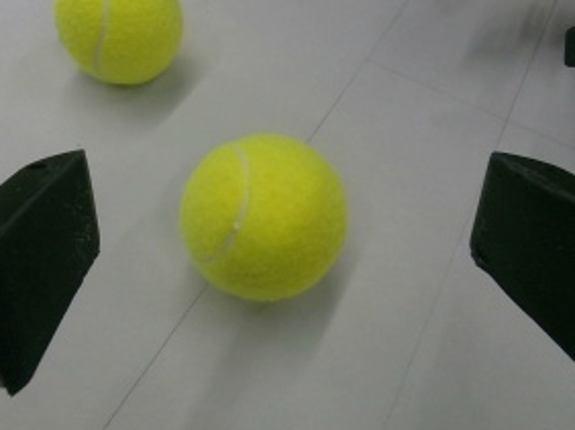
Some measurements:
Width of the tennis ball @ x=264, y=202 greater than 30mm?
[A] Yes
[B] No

[A] Yes

